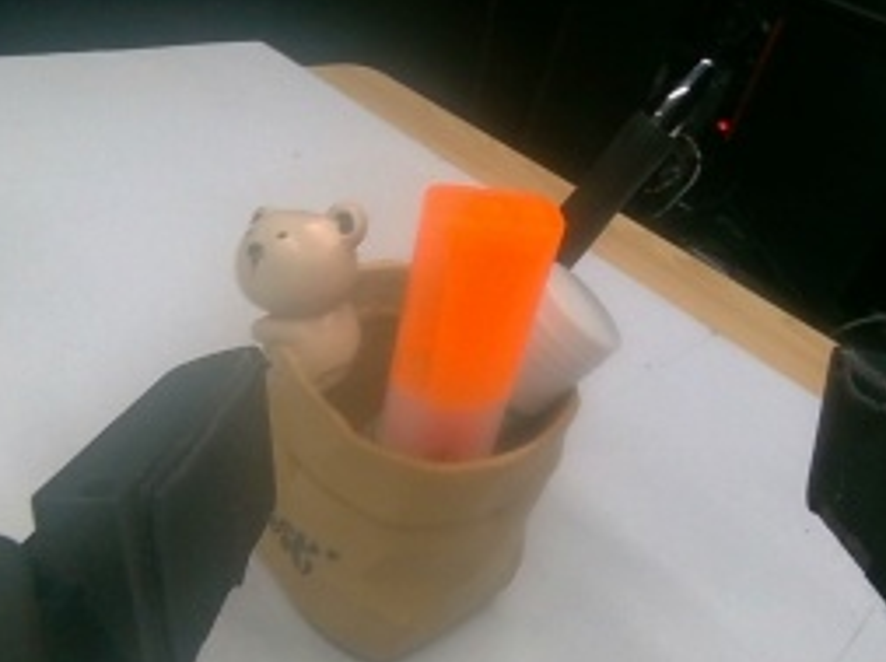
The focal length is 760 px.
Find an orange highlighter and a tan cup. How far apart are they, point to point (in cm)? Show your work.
Orange highlighter: pixel (492, 229), depth ≈ 12.6 cm
Tan cup: pixel (393, 544), depth ≈ 16.8 cm
Gap across the image ≈ 6.5 cm
Depth gap = 16.8 − 12.6 = 4.2 cm
Total distance = √(gap across the image² + depth gap²) = √(6.5² + 4.2²) = 7.7 cm
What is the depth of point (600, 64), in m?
1.497
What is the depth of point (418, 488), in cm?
15.6
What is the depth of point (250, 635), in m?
0.198
